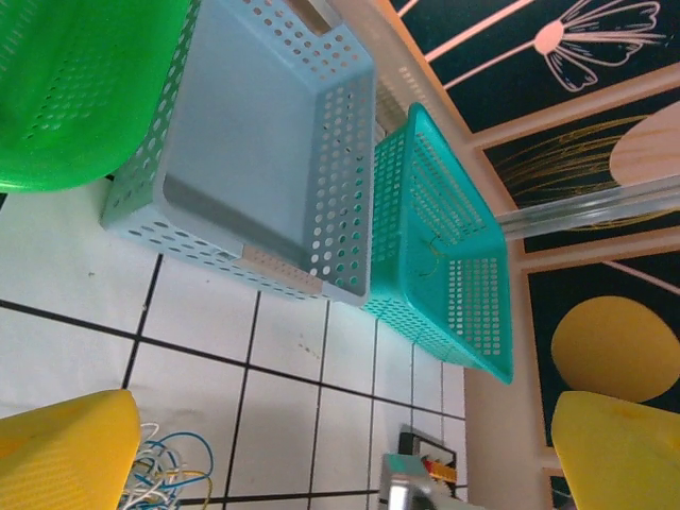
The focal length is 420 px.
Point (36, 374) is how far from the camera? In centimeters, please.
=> 23.3
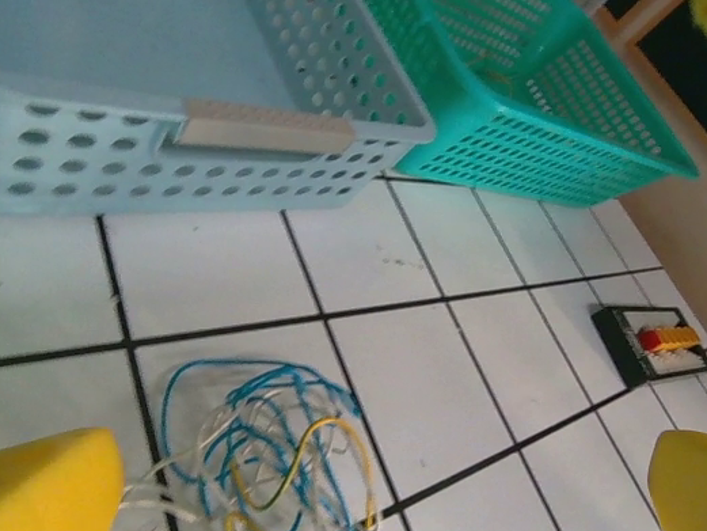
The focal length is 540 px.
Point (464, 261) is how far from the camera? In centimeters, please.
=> 38.7
